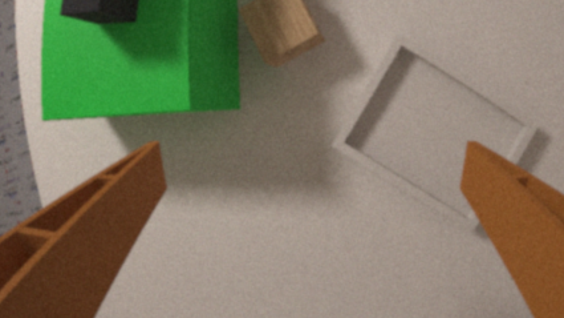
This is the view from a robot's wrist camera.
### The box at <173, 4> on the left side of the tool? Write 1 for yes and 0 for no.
1

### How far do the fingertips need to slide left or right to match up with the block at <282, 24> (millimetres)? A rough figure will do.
18 mm left

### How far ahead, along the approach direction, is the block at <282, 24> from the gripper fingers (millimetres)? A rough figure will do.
around 110 mm

